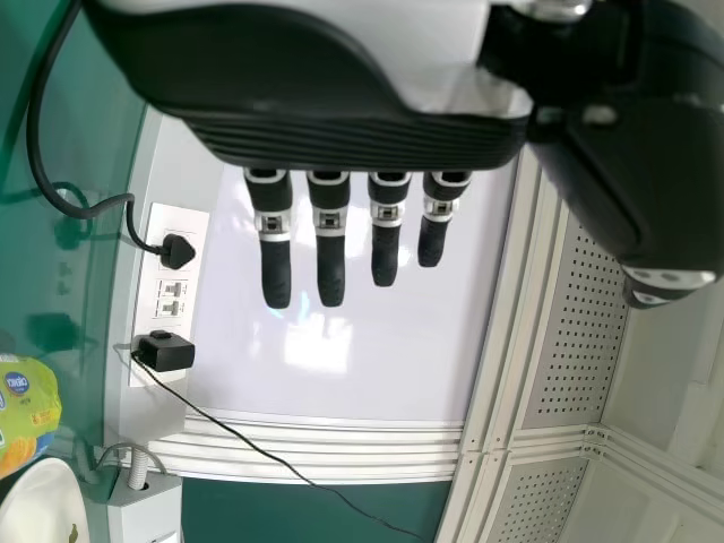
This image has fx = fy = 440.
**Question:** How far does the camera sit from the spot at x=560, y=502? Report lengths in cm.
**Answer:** The distance between the lens and the spot at x=560, y=502 is 85 centimeters.

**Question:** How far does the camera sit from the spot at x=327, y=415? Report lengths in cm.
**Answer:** The spot at x=327, y=415 sits 65 centimeters from the camera.

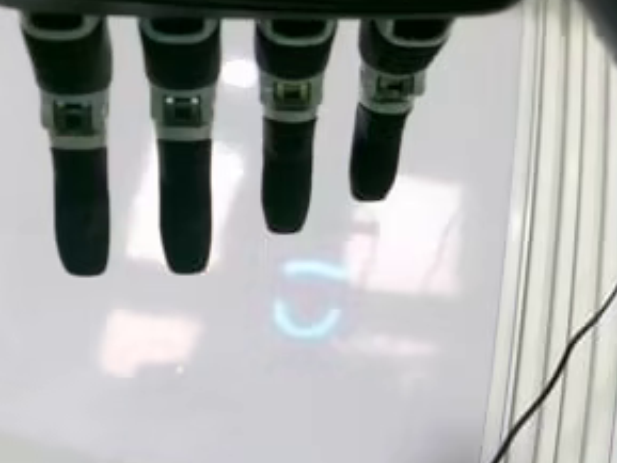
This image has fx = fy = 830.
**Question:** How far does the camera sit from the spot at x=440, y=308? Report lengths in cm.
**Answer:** The distance between the lens and the spot at x=440, y=308 is 63 centimeters.

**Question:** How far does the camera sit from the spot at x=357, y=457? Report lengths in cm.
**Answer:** The spot at x=357, y=457 sits 59 centimeters from the camera.

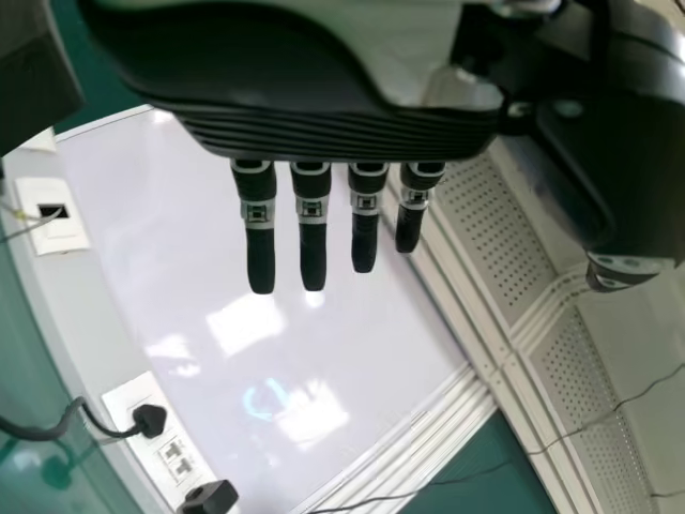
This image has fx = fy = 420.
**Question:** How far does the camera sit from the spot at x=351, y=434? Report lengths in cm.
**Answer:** The distance between the lens and the spot at x=351, y=434 is 60 centimeters.

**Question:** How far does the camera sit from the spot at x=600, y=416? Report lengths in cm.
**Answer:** The spot at x=600, y=416 sits 86 centimeters from the camera.

